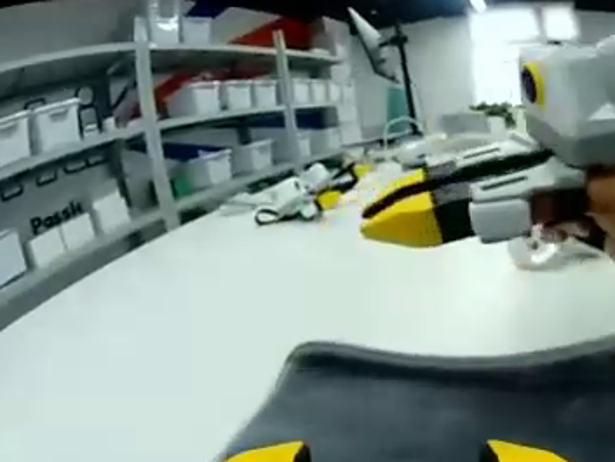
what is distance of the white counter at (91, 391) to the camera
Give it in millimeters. Somewhere near 333 mm.
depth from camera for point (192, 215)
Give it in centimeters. Point (192, 215) sits about 298.1 cm away.
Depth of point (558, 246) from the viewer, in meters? Looks like 0.351 m.
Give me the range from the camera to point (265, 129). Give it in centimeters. It's roughly 373.2 cm from the lens.
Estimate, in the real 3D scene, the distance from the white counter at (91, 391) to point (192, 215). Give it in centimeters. My estimate is 275.9 cm.
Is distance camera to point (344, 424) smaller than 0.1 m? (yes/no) no
